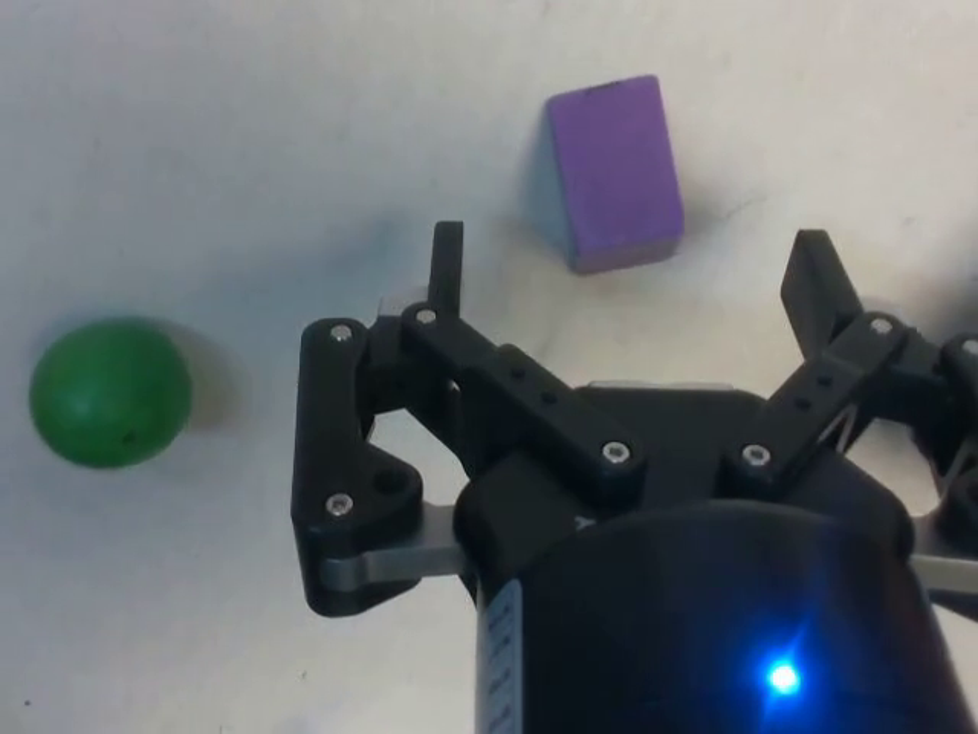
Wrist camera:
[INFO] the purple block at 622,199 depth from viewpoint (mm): 236
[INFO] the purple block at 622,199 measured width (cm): 2.8
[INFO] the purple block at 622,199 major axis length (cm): 5.1
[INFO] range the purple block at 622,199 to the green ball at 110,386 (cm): 14.9
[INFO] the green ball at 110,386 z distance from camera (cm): 26.1
